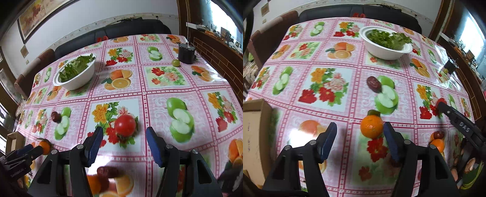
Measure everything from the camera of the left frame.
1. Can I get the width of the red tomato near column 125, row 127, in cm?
Somewhere near 3.1 cm.
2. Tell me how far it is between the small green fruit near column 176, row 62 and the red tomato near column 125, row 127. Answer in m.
About 0.230 m.
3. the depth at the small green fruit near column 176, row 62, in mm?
The depth is 219 mm.
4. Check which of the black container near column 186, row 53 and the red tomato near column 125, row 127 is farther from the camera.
The black container is deeper.
